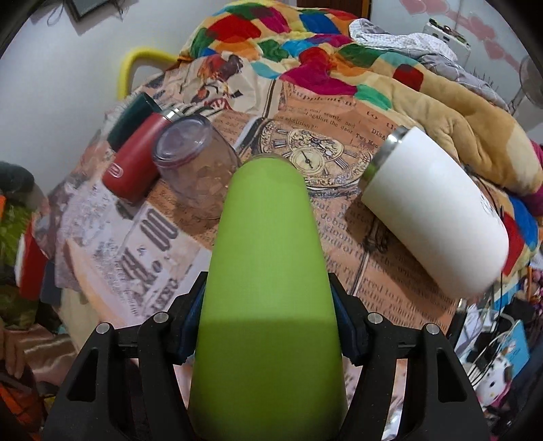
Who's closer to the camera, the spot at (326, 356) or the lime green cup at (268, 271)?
The spot at (326, 356).
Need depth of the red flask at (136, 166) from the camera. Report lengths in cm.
Approximately 19.5 cm.
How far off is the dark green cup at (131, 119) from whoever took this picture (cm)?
Approximately 21.6 cm.
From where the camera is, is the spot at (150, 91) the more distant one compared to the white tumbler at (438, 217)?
Yes.
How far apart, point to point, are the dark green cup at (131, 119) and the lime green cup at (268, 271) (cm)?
Approximately 27.8 cm.
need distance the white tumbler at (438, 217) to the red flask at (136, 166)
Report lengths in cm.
Approximately 27.9 cm.
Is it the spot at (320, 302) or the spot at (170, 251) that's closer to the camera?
The spot at (320, 302).
